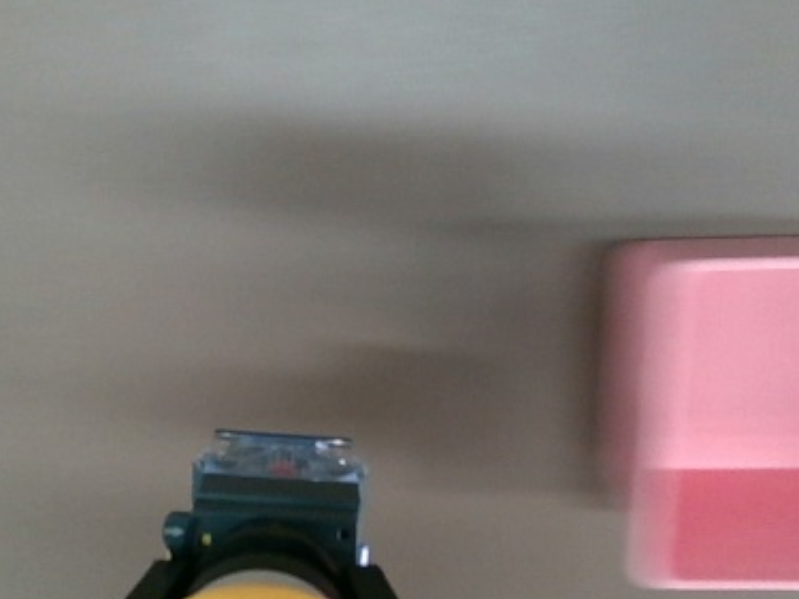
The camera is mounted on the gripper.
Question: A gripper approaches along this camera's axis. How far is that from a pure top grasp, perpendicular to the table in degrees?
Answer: 14

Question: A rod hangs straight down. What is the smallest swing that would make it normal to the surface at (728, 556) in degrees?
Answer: 85

